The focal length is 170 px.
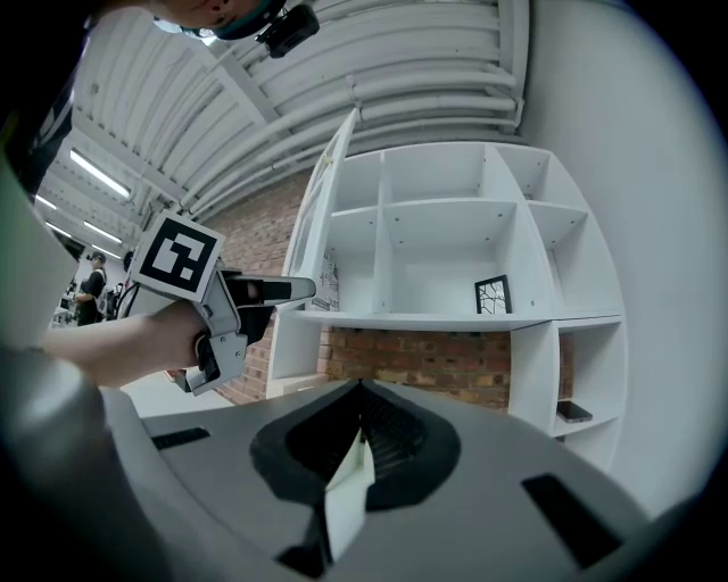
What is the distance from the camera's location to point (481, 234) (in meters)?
0.504

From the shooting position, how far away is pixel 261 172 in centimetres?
119.5

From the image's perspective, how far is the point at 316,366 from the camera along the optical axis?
0.620 meters

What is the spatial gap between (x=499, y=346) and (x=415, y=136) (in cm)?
140.8

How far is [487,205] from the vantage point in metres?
0.386

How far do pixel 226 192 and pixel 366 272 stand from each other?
181.0 cm

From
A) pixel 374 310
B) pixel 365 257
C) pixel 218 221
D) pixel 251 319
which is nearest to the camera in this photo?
pixel 251 319

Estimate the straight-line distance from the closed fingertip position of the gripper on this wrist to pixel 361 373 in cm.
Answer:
58.5

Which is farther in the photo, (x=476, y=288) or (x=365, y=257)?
(x=365, y=257)

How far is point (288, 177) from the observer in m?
1.284

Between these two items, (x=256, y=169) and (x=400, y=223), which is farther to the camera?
(x=256, y=169)

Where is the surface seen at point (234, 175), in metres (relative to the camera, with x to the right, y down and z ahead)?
(-1.191, -1.075, 1.177)

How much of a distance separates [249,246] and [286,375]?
3.503 ft

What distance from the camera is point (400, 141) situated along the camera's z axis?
100.7 centimetres

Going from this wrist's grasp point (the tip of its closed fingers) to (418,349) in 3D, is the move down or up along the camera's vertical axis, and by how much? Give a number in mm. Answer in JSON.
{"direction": "down", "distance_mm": 157}

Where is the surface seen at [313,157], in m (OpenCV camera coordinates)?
(-0.429, -1.140, 1.201)

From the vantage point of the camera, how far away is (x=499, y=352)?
49.9 centimetres

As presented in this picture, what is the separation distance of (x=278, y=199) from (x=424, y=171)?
44.85 inches

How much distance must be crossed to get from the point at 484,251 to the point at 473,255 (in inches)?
1.77

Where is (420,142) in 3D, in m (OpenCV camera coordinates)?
(0.403, -1.075, 0.970)

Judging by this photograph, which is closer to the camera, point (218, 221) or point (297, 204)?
point (297, 204)

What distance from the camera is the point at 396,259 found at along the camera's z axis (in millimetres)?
660

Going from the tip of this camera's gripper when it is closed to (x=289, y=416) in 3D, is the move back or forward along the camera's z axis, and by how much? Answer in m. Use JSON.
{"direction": "back", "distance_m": 0.044}

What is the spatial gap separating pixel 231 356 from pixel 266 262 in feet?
3.305

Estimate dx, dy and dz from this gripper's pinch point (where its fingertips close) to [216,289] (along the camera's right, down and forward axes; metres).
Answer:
(-0.116, -0.055, 0.011)

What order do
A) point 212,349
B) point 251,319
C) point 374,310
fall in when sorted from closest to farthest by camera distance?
point 212,349 < point 251,319 < point 374,310

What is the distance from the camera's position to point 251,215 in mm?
1255
